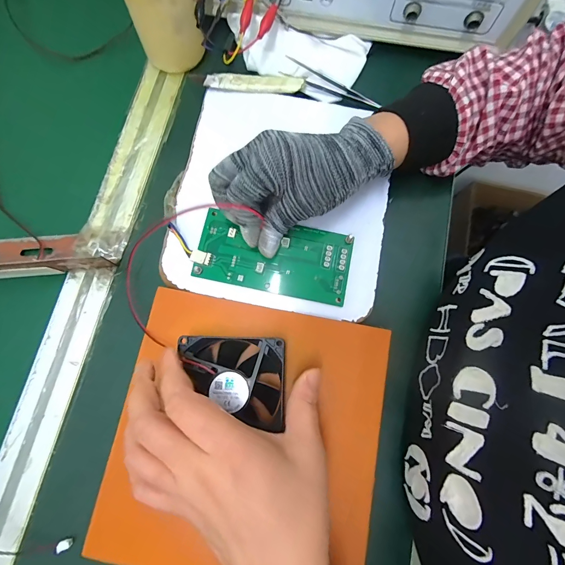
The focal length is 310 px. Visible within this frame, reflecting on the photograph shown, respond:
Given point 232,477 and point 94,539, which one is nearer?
point 232,477

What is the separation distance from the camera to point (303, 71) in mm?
320

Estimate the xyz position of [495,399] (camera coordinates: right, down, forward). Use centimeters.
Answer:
(12.8, 7.0, 19.0)

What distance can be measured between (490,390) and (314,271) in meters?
0.151

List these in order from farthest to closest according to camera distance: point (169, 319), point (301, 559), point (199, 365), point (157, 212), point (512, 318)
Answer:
1. point (157, 212)
2. point (169, 319)
3. point (199, 365)
4. point (512, 318)
5. point (301, 559)

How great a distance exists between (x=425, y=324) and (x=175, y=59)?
1.181ft

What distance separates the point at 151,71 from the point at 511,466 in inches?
17.92

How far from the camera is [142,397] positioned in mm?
193

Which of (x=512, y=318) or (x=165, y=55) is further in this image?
(x=165, y=55)

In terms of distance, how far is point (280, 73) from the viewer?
32.1 centimetres

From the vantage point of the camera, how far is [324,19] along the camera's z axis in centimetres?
31.9

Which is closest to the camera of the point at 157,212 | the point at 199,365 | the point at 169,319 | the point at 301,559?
the point at 301,559

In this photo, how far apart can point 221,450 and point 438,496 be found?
0.469ft

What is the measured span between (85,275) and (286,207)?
0.668 feet

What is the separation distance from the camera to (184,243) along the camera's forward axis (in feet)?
0.909

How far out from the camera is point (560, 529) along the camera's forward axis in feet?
0.488

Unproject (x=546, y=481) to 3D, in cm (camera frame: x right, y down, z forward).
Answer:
(13.2, 9.9, 15.9)

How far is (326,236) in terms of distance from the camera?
0.283 metres

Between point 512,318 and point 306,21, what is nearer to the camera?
point 512,318

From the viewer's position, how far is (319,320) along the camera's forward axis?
0.877 feet

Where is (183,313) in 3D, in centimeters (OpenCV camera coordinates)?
(-8.4, 2.6, 26.8)

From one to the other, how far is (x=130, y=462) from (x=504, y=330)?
23.8 cm

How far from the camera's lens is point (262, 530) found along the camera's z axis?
17.0 cm
